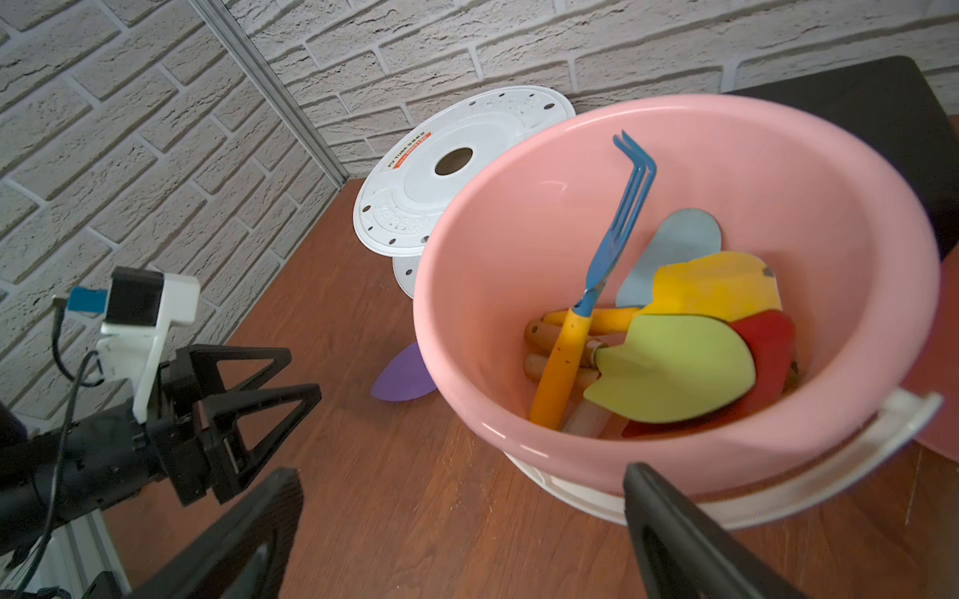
1. how far to the blue fork at pixel (557, 379) from the fingertips
Answer in inches. Round it. Just the number.
7
2. How far must I push the gripper forward so the fingertips line up with the pink bucket at pixel (807, 200)? Answer in inches. Round it. Just the number.
4
3. The pink bucket at pixel (807, 200): how far above or below the gripper axis, as the wrist camera sees it? Answer in inches. Round it. Just the number. Positive means down.
-2
